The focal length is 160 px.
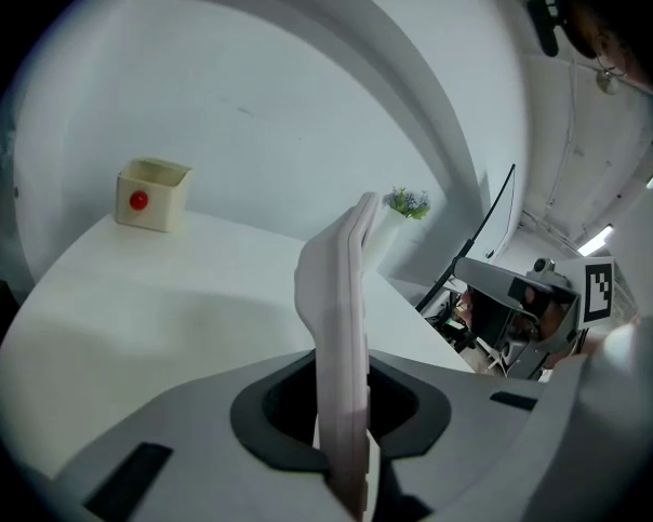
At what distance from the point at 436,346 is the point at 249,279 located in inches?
18.69

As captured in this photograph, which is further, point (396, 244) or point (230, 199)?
point (396, 244)

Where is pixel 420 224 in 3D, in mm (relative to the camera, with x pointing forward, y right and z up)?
(921, 583, 235)

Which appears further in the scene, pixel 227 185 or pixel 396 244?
pixel 396 244

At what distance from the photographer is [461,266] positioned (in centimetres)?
13.9

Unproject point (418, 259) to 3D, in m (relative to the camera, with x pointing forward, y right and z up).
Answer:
(1.160, 0.718, 0.012)

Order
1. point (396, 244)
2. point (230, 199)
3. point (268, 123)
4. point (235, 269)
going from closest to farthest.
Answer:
point (235, 269) → point (268, 123) → point (230, 199) → point (396, 244)

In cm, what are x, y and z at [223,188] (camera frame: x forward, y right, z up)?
(42.1, -30.7, 21.6)

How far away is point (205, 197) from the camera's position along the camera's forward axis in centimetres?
41.1

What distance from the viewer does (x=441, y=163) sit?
0.713 meters

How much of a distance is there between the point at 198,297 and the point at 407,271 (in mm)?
1271

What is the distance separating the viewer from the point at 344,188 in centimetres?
59.2

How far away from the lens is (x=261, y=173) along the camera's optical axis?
0.447 m

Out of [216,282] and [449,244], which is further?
[449,244]

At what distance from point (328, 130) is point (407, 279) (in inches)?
46.78

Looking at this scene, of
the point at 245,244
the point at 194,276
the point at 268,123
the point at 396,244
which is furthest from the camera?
the point at 396,244

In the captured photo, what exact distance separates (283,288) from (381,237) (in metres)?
0.384

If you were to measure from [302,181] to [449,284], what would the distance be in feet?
3.143

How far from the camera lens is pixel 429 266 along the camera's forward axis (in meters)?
1.328

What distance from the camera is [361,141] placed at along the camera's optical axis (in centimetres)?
50.8

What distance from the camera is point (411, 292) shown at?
145.9 cm

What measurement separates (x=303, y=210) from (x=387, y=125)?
0.468 meters

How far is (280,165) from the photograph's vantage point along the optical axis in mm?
458
